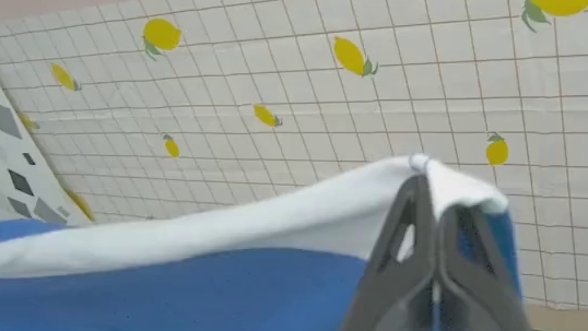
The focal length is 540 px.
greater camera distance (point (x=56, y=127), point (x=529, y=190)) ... Point (x=56, y=127)
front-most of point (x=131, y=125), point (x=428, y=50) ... Point (x=428, y=50)
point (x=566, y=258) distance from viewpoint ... 70.1 cm
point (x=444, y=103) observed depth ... 67.1 cm
